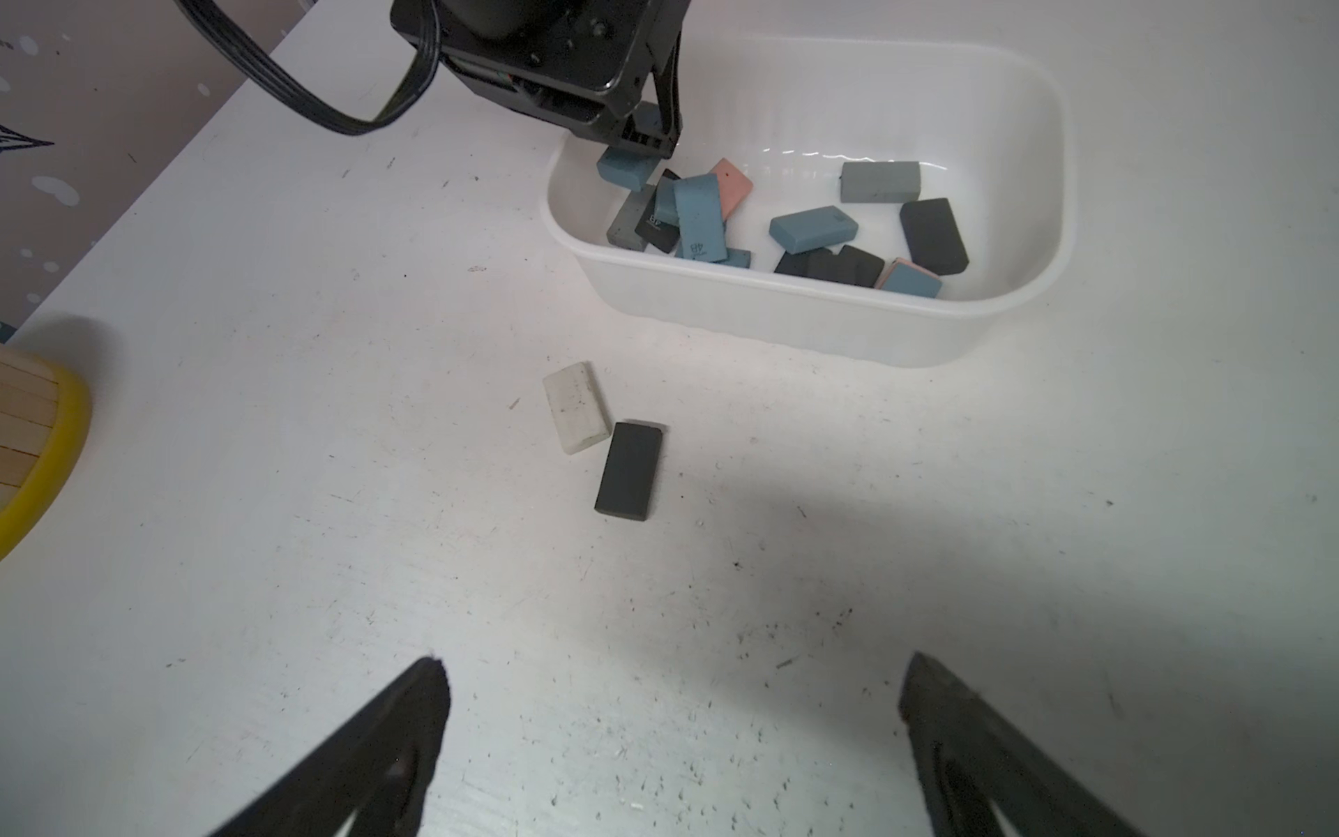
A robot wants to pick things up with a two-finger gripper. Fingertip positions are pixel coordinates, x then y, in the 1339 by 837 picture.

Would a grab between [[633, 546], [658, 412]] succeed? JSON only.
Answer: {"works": true}

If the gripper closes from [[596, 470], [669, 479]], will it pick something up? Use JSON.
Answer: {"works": true}

